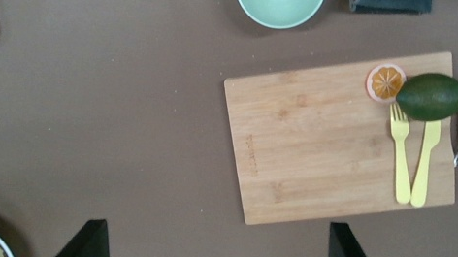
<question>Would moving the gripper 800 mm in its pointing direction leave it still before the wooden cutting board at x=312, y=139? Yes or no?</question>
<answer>no</answer>
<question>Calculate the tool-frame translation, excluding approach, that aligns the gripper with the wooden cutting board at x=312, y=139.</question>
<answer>right by 114 mm, down by 53 mm</answer>
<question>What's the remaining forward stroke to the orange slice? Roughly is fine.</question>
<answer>378 mm</answer>
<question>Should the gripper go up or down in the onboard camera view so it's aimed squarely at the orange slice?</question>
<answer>up</answer>
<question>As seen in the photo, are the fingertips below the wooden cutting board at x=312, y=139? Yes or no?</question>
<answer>yes</answer>
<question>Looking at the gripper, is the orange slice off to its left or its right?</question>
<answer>right</answer>
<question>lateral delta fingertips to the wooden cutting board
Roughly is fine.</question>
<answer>right by 114 mm</answer>
